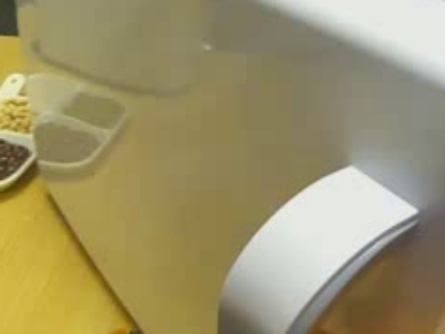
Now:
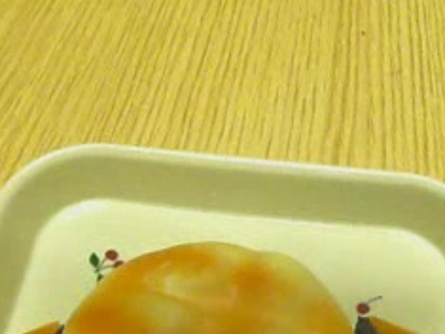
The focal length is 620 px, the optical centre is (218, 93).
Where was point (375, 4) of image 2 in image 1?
out of view
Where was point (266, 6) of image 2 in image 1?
out of view
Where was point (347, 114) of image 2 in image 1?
out of view
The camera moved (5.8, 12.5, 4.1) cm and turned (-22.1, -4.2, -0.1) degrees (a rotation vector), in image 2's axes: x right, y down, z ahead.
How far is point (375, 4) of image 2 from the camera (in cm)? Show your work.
Same point in image 1: out of view, so can't triangulate
Depth ≈ 26.8 cm
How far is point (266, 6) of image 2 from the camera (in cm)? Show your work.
Same point in image 1: out of view, so can't triangulate
Depth ≈ 26.8 cm
